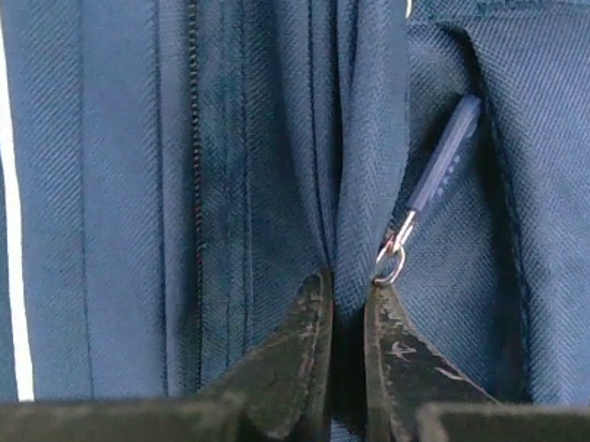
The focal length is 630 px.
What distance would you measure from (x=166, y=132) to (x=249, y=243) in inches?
1.25

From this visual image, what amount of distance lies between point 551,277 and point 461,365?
0.032 m

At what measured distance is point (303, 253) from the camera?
147 mm

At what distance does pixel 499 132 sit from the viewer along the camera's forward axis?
136mm

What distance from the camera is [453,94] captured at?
0.469ft

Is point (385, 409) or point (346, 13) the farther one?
point (346, 13)

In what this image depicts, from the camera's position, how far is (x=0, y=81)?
0.155 meters

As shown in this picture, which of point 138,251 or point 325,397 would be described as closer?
point 325,397

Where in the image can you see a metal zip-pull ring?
(390, 265)

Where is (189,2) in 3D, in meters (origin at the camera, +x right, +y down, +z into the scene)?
(-0.023, -0.049, 0.142)

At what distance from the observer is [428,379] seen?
83 millimetres

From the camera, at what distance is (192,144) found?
0.147 metres

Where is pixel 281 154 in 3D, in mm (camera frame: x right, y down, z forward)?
(-3, -15, 145)

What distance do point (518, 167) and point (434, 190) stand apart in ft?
0.063

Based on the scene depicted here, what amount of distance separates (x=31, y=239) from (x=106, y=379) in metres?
0.039

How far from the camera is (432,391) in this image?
3.10 inches

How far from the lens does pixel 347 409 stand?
0.122 meters

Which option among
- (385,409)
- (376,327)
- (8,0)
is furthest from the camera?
(8,0)
